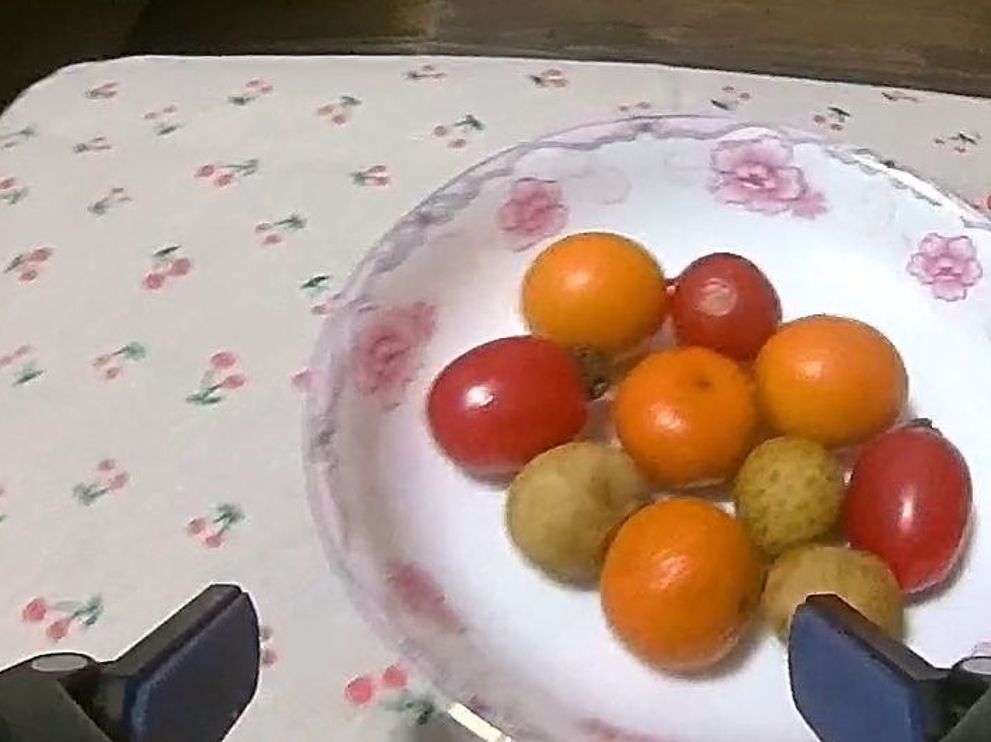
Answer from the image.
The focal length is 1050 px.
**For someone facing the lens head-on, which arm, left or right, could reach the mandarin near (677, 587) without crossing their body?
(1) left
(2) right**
(1)

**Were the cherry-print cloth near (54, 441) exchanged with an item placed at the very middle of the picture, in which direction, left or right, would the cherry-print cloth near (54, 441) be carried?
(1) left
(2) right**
(2)

